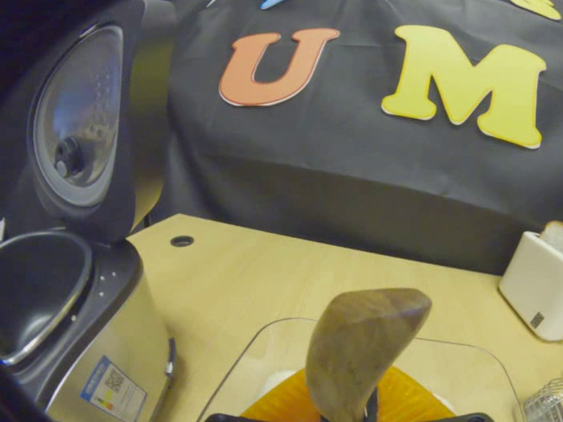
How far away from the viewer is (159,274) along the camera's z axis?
0.44 meters

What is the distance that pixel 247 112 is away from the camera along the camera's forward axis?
644 millimetres

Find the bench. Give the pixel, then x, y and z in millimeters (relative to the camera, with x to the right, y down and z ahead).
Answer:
(281,279), at (-3, 138, 447)

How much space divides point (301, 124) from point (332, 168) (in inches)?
5.78

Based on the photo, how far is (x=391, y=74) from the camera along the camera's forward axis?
1.575ft

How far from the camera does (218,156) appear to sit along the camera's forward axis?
69.7cm

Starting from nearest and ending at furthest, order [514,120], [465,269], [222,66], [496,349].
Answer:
1. [496,349]
2. [514,120]
3. [465,269]
4. [222,66]

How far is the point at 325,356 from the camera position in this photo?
0.229 ft

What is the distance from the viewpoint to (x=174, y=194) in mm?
796

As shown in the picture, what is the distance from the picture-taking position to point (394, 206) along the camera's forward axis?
0.53 meters

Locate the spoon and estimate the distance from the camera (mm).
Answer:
(361, 347), 65 mm

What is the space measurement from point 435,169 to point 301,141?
1.022 feet

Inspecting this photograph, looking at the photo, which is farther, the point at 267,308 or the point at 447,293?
the point at 447,293

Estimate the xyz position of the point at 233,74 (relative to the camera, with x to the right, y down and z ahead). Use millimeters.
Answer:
(-167, -447, 648)

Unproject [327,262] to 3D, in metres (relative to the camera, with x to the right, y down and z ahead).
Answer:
(0.096, 0.124, 0.532)

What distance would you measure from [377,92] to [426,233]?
38.9 cm

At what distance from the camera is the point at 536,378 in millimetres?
145

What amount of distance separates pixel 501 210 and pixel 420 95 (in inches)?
13.44

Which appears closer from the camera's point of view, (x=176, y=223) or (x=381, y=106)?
(x=381, y=106)
